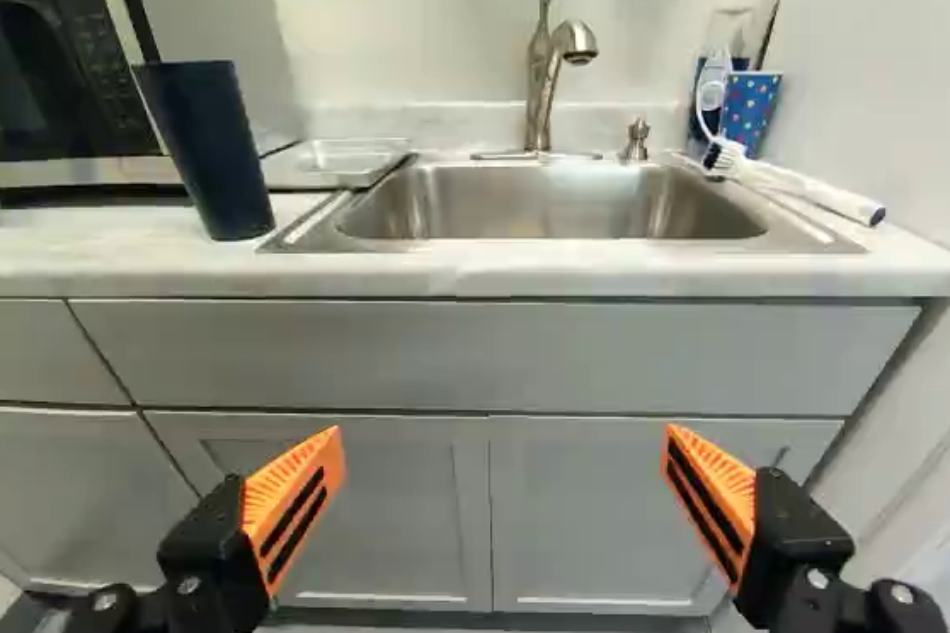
Comparing how far the blue dotted cup located at [751, 111] and the dark tumbler-like cup located at [213, 152] are from the camera, the nearer is the dark tumbler-like cup.
Comparing how far the white brush located at [807, 193] and the sink located at [552, 216] are from the camera, the nearer is the white brush.
A grasp on the dark tumbler-like cup located at [213, 152] requires a jaw opening of about 79 millimeters.
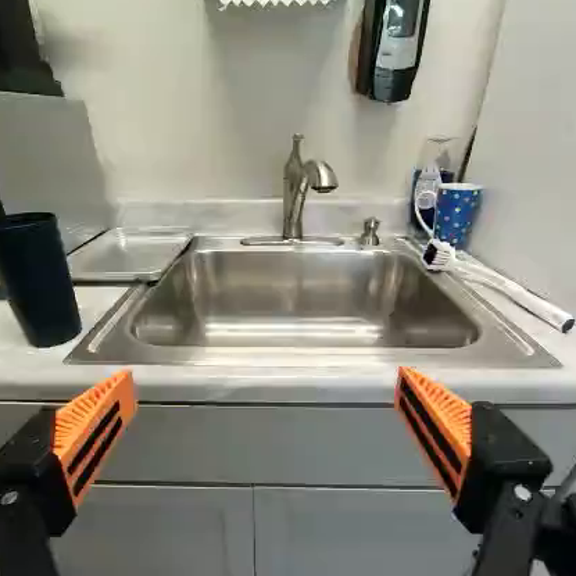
Comparing how far the black tumbler located at [32, 278] and the faucet located at [294, 192] are from the camera, the nearer is the black tumbler.
